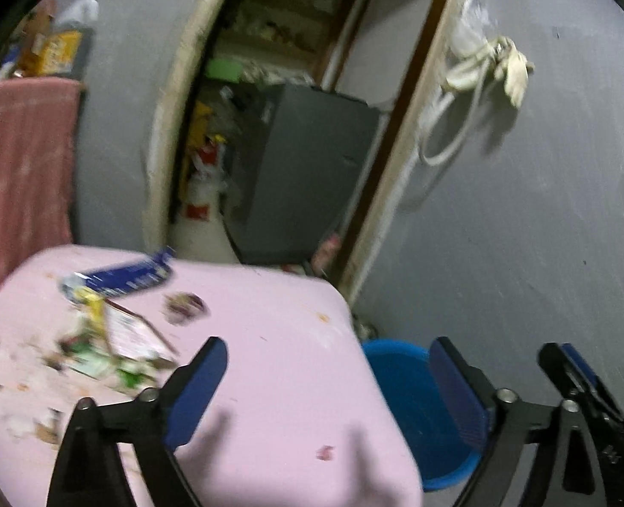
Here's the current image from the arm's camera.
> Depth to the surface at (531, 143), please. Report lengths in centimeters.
approximately 47.6 cm
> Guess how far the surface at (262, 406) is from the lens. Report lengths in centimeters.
approximately 17.3 cm
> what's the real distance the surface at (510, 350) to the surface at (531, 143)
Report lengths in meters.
approximately 0.570 m
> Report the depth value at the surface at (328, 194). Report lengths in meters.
approximately 1.174 m
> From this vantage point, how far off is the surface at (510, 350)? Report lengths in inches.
approximately 20.3 in
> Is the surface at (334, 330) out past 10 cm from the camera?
yes
